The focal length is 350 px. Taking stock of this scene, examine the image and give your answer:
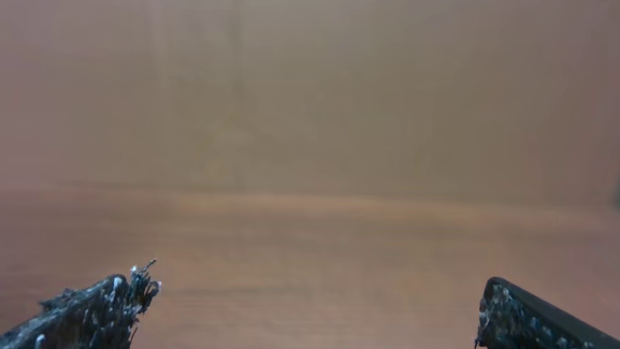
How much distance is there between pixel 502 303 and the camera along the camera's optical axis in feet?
0.283

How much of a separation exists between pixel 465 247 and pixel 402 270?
11.2 cm

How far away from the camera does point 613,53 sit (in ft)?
1.734

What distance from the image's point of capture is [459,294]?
1.297 ft

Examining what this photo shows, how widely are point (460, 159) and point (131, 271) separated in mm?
533

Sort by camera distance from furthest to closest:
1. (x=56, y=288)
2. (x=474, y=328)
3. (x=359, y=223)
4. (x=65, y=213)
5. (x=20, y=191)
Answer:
1. (x=20, y=191)
2. (x=65, y=213)
3. (x=359, y=223)
4. (x=56, y=288)
5. (x=474, y=328)

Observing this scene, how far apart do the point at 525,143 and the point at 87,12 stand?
778 mm

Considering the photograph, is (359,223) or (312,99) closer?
(359,223)

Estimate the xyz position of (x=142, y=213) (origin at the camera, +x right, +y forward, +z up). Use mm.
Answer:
(-276, 577, -64)

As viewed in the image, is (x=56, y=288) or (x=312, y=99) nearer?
(x=56, y=288)

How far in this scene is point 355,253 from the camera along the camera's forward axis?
1.538 feet

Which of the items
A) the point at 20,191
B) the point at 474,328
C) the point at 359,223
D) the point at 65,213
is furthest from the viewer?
the point at 20,191

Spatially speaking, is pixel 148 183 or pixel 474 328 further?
pixel 148 183

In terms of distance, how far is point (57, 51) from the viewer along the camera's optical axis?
611mm

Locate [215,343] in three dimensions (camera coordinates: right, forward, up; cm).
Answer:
(-9.0, 33.6, -16.1)

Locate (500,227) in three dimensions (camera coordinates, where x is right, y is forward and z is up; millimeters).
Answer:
(294, 535, -81)

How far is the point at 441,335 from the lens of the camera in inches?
13.48

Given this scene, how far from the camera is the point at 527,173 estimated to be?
0.601m

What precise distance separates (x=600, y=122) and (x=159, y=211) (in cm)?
74.3

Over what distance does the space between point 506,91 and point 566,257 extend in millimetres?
266

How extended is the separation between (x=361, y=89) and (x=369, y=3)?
0.133 metres

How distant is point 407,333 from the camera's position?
0.345 m

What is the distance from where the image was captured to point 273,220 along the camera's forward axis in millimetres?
553
